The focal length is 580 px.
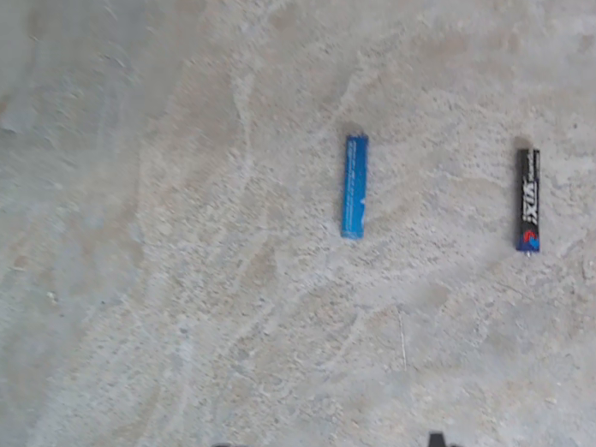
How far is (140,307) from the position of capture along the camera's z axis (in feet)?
0.858

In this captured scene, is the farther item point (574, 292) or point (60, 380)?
point (60, 380)

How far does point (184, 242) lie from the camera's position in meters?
0.259

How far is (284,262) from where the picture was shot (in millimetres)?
255

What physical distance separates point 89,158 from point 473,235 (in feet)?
0.562

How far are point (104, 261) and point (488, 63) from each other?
0.612 feet

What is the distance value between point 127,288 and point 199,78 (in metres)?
0.090

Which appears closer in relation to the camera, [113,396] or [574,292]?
[574,292]

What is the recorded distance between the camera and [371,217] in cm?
25.1

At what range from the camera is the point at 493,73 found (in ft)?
0.799

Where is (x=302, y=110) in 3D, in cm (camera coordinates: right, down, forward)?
(0.3, -4.8, 25.2)

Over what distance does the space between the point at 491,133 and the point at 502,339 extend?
3.24 inches

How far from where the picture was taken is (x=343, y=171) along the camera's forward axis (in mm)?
251

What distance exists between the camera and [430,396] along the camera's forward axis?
250mm

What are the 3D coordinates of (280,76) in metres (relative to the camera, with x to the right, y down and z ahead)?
(-0.007, -0.062, 0.253)

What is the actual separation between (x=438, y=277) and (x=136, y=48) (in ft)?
0.538

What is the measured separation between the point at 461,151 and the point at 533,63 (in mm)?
49

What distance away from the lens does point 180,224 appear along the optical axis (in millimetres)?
259

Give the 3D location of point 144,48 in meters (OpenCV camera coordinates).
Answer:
(-0.068, -0.075, 0.258)

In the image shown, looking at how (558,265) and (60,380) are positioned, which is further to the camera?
(60,380)

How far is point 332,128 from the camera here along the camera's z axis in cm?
25.1
